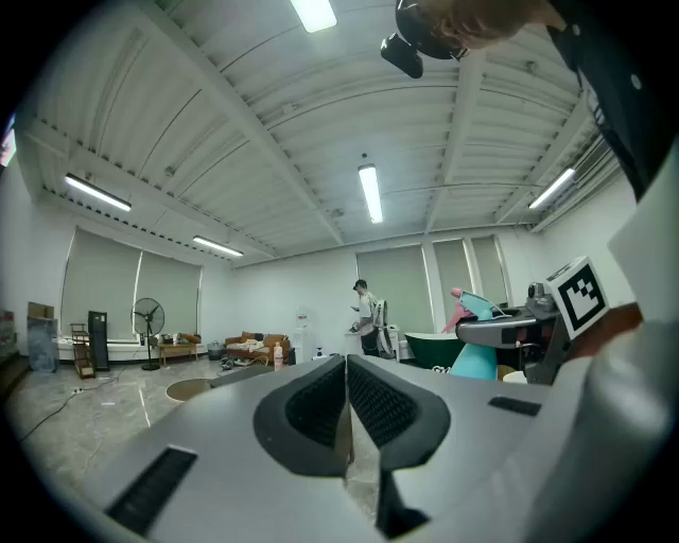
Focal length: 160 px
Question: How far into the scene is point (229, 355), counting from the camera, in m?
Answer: 3.282m

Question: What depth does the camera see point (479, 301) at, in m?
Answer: 0.185m

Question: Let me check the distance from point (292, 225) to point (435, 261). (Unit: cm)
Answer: 308.6cm

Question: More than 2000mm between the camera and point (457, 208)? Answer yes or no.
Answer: yes

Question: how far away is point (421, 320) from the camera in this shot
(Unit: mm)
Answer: 3064mm

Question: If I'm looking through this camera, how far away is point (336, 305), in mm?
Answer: 3529mm

